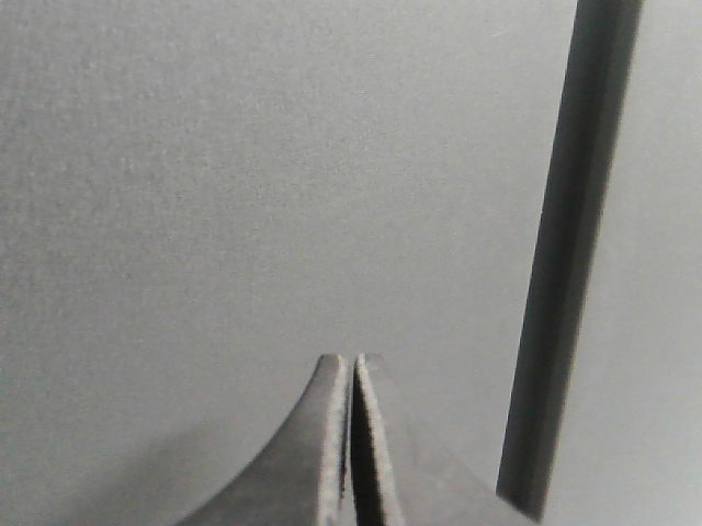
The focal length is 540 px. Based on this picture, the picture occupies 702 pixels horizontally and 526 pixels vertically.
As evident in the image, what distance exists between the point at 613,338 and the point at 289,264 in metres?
0.272

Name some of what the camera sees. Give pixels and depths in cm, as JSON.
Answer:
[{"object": "flat grey panel", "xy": [252, 186], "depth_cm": 17.5}]

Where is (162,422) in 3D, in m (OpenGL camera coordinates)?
(-0.062, -0.060, -0.180)

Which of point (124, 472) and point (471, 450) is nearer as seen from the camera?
point (124, 472)

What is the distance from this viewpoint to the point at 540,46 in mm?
250

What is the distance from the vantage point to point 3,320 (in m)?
0.143

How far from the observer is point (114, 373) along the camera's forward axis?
165mm

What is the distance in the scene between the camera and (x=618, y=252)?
33.9 cm

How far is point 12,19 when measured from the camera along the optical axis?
0.419ft

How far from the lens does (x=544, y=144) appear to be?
0.273 meters

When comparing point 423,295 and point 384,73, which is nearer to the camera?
point 384,73

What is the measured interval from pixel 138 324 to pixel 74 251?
30 millimetres

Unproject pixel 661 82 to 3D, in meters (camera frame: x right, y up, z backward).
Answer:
(0.173, 0.088, -0.304)

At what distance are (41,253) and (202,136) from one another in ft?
0.176

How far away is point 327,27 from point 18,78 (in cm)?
9.0

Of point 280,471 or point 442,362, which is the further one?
point 442,362

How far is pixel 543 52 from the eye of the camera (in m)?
0.253

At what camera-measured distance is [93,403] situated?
16.4cm
